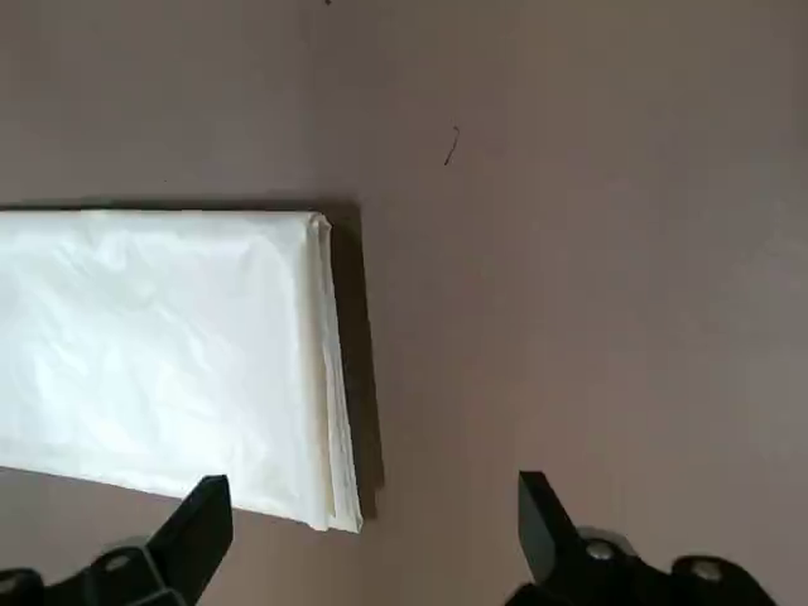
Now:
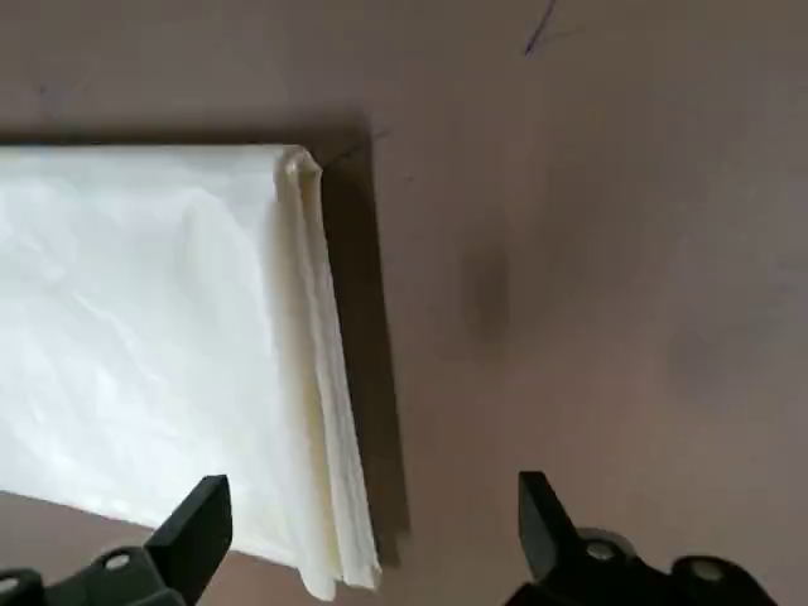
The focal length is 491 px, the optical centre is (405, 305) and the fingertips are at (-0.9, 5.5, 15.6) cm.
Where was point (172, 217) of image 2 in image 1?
[236, 254]
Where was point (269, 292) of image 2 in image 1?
[296, 301]
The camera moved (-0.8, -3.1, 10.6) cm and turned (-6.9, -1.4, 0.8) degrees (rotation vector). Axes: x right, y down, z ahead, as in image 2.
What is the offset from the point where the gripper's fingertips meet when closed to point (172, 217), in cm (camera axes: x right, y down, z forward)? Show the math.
Match in image 1: (236, 254)
Lens distortion: small
Corrected for the turn = (236, 254) rotated by (6.9, 1.4, -0.8) degrees = (245, 196)
Disparity in x = 245 - 172 = 73 px
Pixels from centre = 245 - 405 = -160 px
Depth = (focal length * move right - pixels from centre * move ahead) / disparity = (491 * (-0.8) - (-160) * 10.6) / 73 = (-392.8 - (-1696)) / 73 = 1303.2 / 73 = 17.9 cm
Right of the camera = (x - centre x) * depth / focal length = (172 - 405) * 17.9 / 491 = -8.5 cm
Down from the camera = (y - centre y) * depth / focal length = (217 - 305) * 17.9 / 491 = -3.2 cm
Offset = (right, down, depth) - fingertips = (-8.5, -3.2, 17.9) - (-0.9, 5.5, 15.6) = (-7.6, -8.7, 2.3) cm
Between the fingers? no
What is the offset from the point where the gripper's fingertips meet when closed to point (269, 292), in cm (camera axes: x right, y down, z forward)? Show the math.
Match in image 1: (296, 301)
Lens distortion: small
Corrected for the turn = (296, 301) rotated by (6.9, 1.4, -0.8) degrees = (307, 243)
Disparity in y = 243 - 292 = -49 px
Pixels from centre = 243 - 305 = -62 px
Depth = (focal length * move down - pixels from centre * move ahead) / disparity = (491 * (-3.1) - (-62) * 10.6) / (-49) = (-1522.1 - (-657.2)) / (-49) = -864.9 / (-49) = 17.7 cm
Right of the camera = (x - centre x) * depth / focal length = (269 - 405) * 17.7 / 491 = -4.9 cm
Down from the camera = (y - centre y) * depth / focal length = (292 - 305) * 17.7 / 491 = -0.5 cm
Offset = (right, down, depth) - fingertips = (-4.9, -0.5, 17.7) - (-0.9, 5.5, 15.6) = (-4.0, -6.0, 2.1) cm
Between the fingers? no
